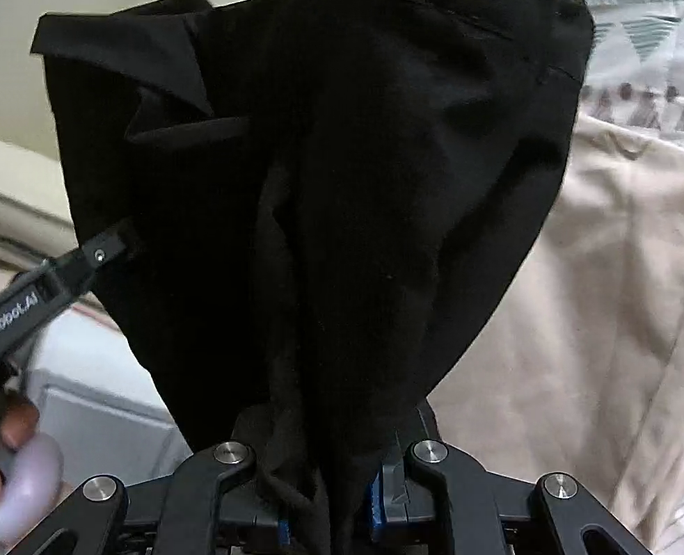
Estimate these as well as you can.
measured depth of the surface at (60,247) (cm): 42.4
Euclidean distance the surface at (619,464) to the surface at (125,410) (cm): 40.7
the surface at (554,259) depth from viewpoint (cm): 27.4
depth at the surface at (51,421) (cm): 33.0
